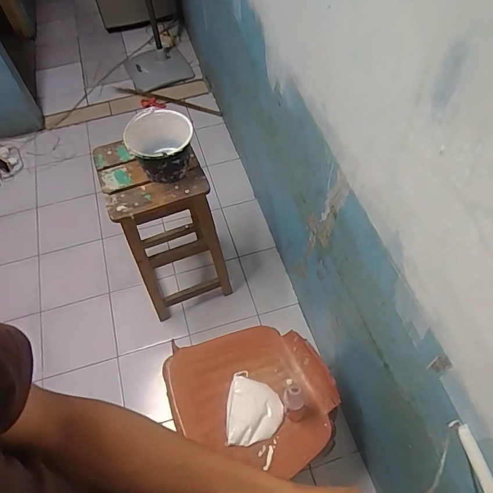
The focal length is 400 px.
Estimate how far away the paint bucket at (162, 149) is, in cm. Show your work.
Edge pixels: (159, 108), (159, 183)
Real size ≈ 20.9 cm
Size in the image = 183 - 108 = 75 px
Distance = focal length · real size / size in the image = 400 · 20.9 / 75 = 111.5 cm
